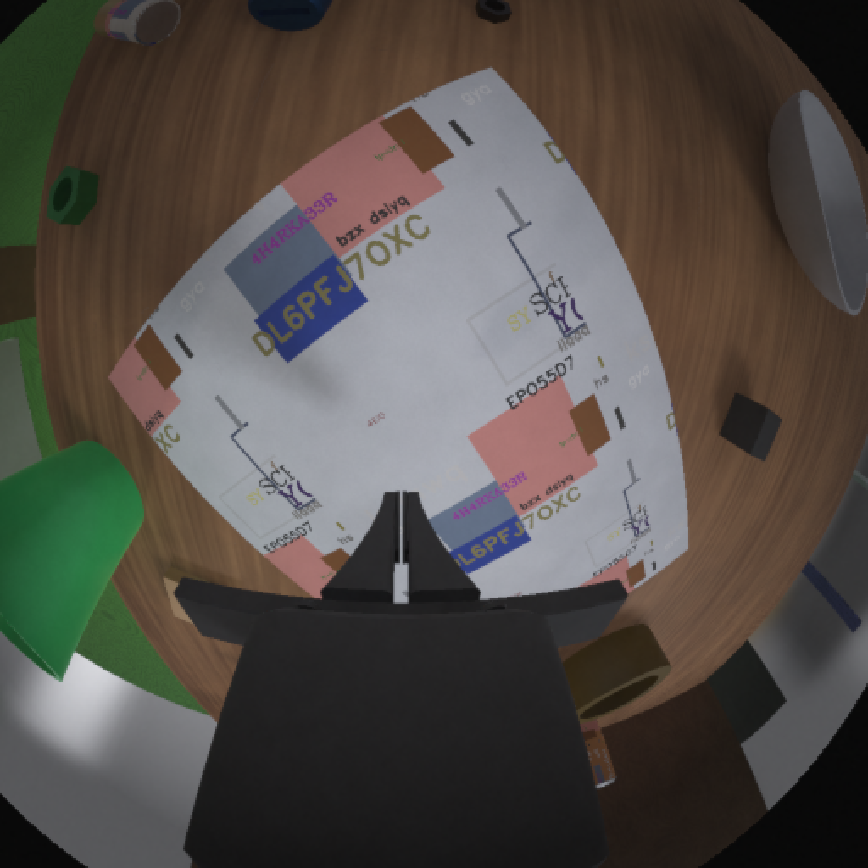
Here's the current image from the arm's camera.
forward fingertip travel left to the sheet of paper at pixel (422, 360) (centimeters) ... 3
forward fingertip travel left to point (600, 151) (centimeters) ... 4
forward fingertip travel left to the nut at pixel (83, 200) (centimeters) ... 2
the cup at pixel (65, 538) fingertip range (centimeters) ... 14
